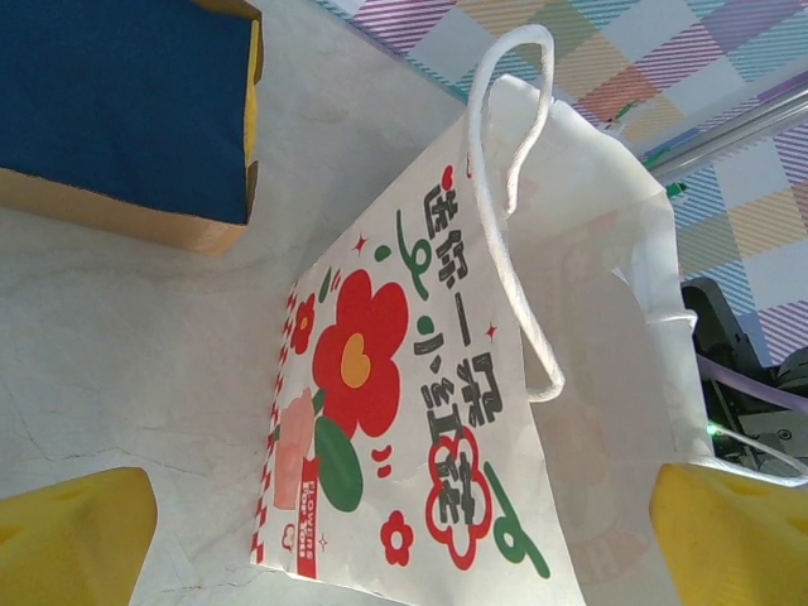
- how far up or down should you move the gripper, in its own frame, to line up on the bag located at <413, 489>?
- Move 89 mm down.
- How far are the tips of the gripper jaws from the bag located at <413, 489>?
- Looks like 124 mm.
